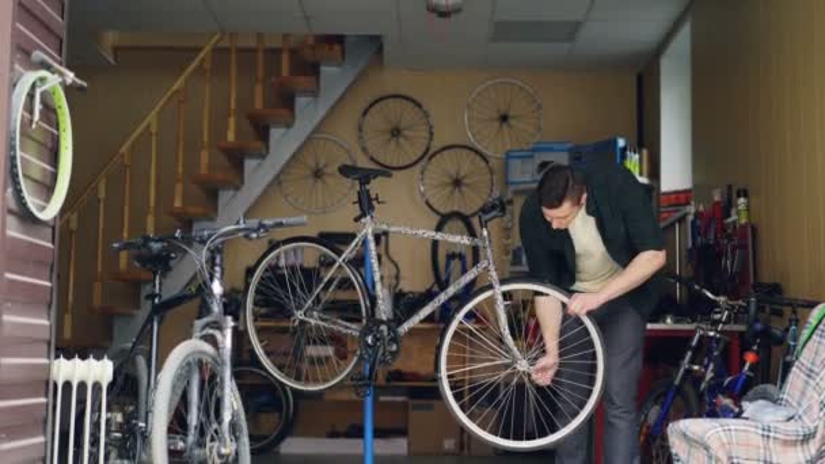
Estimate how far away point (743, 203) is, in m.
5.176
